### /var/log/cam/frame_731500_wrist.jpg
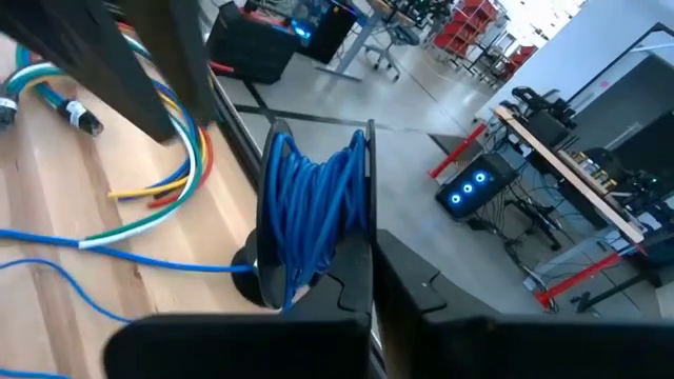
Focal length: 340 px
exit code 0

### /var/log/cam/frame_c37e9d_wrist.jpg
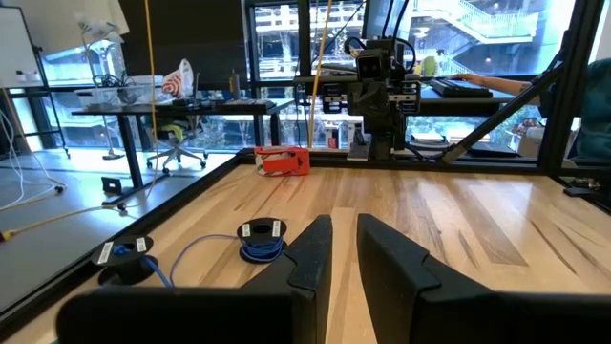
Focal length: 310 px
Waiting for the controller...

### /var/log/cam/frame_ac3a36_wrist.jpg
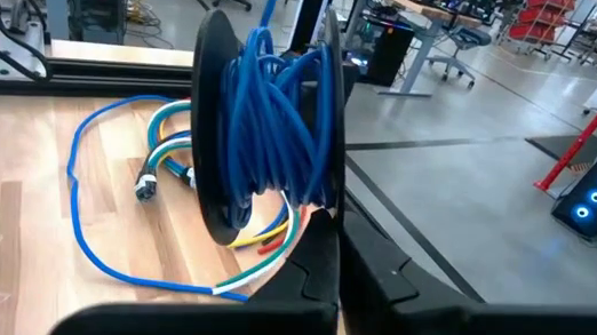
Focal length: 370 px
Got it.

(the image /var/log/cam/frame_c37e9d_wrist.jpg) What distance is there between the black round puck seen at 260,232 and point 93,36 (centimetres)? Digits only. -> 423
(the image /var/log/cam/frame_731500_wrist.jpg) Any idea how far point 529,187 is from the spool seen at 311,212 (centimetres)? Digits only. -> 357
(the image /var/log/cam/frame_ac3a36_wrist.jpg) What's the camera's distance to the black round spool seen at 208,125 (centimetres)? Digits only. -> 10
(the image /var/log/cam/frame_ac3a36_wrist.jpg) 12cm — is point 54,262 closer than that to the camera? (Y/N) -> N
